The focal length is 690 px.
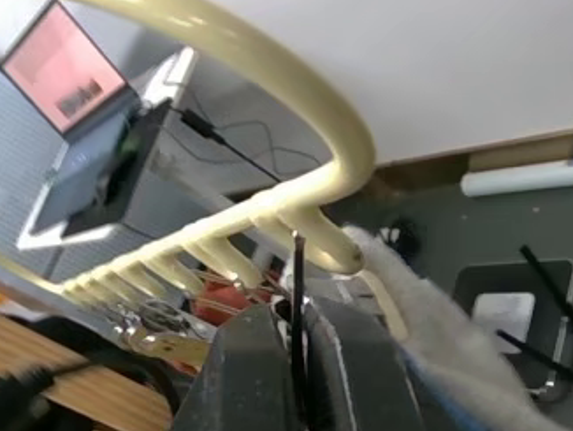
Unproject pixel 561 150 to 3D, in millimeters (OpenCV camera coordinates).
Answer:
(504, -117, 1307)

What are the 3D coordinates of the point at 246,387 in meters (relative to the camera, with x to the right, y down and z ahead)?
(-0.004, 0.018, 0.072)

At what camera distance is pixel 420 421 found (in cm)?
7.0

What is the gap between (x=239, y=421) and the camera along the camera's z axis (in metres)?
0.068

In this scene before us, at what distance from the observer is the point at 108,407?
0.616 m

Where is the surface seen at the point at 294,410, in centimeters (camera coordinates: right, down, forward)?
(0.1, 2.0, 7.1)

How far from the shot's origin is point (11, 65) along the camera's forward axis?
1477 millimetres

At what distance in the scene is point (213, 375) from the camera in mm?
76

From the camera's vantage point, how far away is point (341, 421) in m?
0.072

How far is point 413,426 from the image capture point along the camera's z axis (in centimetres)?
6.9

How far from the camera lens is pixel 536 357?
1.093m

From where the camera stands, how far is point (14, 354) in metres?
0.573
